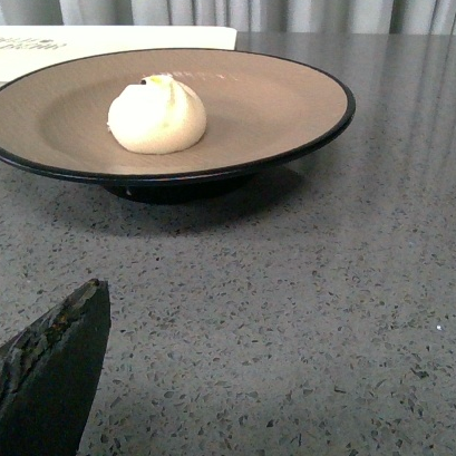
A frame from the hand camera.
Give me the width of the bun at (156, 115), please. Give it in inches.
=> I'd estimate 2.2 inches.
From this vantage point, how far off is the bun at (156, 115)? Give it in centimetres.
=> Maybe 24.5 centimetres.
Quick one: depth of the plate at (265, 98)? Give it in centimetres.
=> Close to 32.4 centimetres.
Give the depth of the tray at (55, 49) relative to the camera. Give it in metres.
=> It's about 0.567 metres away.
